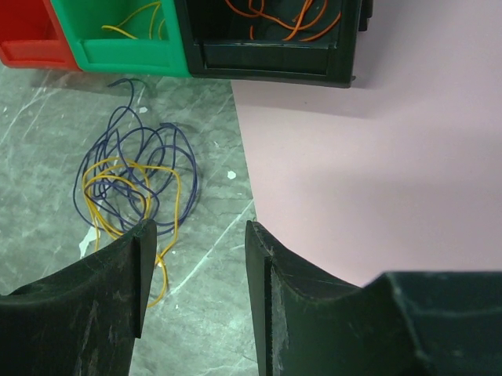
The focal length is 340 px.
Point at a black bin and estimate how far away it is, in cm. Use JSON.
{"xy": [227, 55], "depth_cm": 24.4}
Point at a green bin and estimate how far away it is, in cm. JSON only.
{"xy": [106, 51], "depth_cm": 29.1}
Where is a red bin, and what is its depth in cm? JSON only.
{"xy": [19, 23], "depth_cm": 36.8}
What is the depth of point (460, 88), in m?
0.216
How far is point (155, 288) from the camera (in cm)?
28.4
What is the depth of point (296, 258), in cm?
9.7
